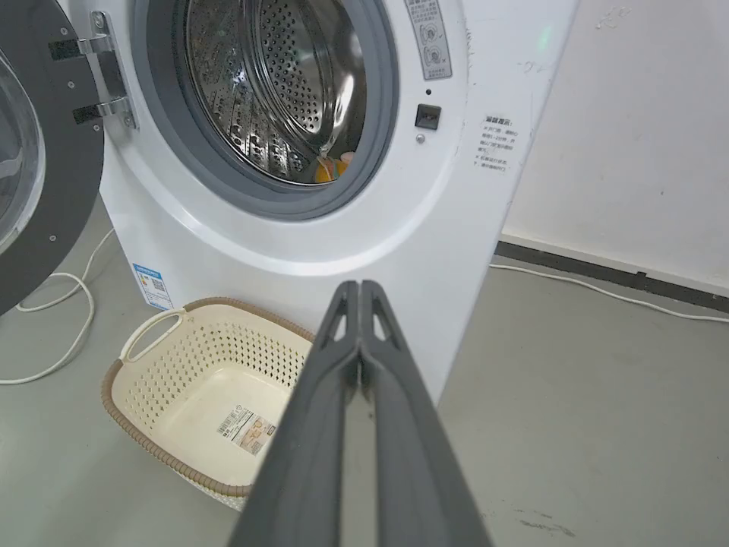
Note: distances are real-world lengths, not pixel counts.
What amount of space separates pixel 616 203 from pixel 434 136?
2.228ft

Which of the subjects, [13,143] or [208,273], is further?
[208,273]

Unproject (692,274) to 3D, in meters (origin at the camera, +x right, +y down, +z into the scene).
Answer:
(0.757, 0.003, 0.865)

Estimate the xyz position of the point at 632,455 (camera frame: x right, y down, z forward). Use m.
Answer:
(0.436, 0.297, 0.610)

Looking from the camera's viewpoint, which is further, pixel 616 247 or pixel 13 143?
pixel 616 247

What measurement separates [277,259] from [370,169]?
0.211 m

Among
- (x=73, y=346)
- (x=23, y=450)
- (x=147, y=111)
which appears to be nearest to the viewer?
(x=147, y=111)

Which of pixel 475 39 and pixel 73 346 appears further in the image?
pixel 73 346

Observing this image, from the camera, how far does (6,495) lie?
49.0 centimetres

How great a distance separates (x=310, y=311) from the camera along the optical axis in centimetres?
56.8

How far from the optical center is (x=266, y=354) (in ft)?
2.076

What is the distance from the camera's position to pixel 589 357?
0.764m

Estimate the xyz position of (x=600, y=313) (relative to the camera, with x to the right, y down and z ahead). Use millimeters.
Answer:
(537, 91, 862)

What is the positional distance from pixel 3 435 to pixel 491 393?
2.705 ft

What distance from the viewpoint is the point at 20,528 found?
46.3 cm

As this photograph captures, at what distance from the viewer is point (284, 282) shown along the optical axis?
1.806 feet

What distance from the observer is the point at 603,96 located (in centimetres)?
73.4

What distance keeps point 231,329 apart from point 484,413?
0.462m

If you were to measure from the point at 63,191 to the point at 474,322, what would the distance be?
75.0 cm

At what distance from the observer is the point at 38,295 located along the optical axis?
0.795 metres

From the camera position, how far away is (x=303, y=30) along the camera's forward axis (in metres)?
0.703

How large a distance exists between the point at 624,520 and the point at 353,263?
0.542 metres

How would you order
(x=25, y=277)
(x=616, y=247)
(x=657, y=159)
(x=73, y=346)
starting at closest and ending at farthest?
1. (x=25, y=277)
2. (x=73, y=346)
3. (x=657, y=159)
4. (x=616, y=247)
